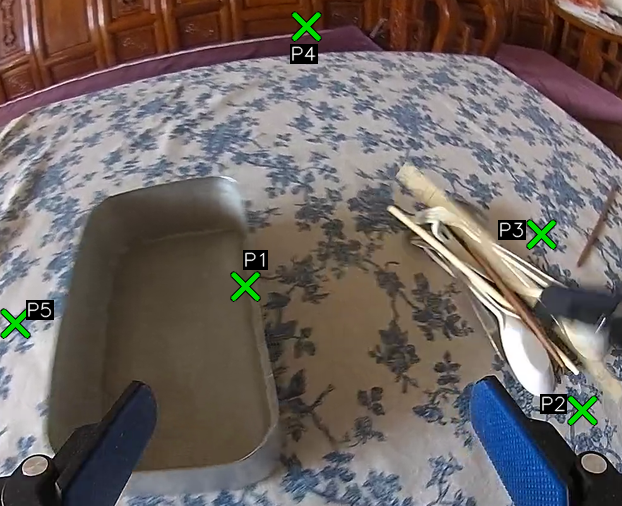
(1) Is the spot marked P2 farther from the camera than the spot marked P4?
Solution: No
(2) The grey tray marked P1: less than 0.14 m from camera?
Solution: No
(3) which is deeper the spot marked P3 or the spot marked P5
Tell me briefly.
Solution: the spot marked P3
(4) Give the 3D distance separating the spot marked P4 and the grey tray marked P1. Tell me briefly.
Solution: Just about 1.163 m.
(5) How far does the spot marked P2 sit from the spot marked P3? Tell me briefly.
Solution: roughly 0.171 m
